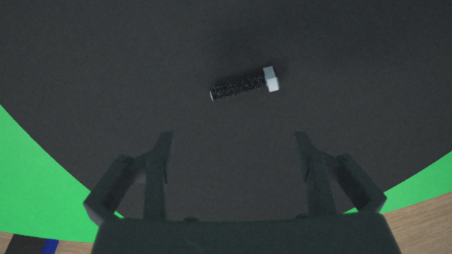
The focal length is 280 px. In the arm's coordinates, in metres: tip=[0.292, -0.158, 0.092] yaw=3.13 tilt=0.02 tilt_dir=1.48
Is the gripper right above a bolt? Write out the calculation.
Bolt: pixel (244, 85)
Going straight down, the gripper lands at: (230, 89)
Error right in the picture ≈ 0.009 m
Error up in the picture ≈ 0.008 m
Picture right, in the arm's axes = (cos(yaw), sin(yaw)) = (cos(3.13), sin(3.13)) = (-1.000, 0.012)
Picture up, in the arm's axes = (-sin(yaw), cos(yaw)) = (-0.012, -1.000)
Move = error right * picture right + error up * picture up = 0.009 * (-1.000, 0.012) + 0.008 * (-0.012, -1.000) = (-0.009, -0.008) m
Goal = tip + move = (0.292, -0.158) + (-0.009, -0.008) = (0.283, -0.166) m
Distance to move = sqrt((-0.009)^2 + (-0.008)^2) = 0.012 m
Lined up (within 0.02 m)? 0.012 < 0.02, so yes
